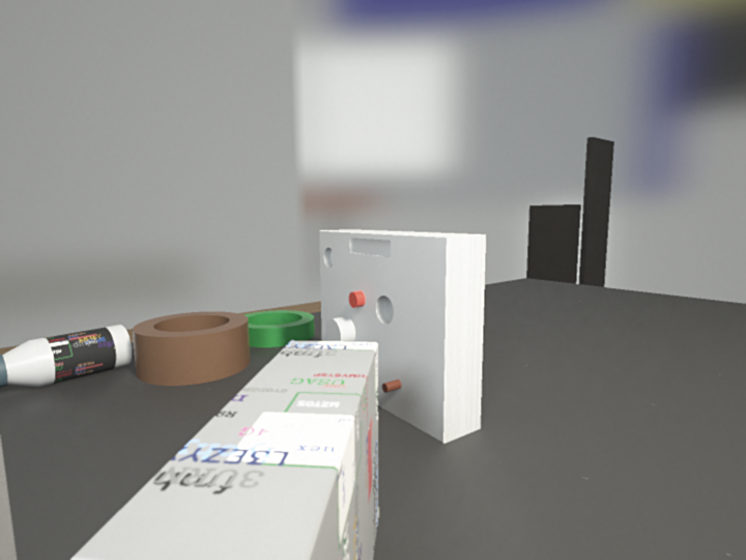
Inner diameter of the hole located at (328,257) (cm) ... 1.9
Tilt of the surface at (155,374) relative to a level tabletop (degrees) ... 90
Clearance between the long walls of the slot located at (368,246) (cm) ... 1.3
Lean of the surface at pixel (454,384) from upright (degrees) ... 0
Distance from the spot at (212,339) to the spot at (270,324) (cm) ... 20.4
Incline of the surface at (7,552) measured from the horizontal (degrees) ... 90
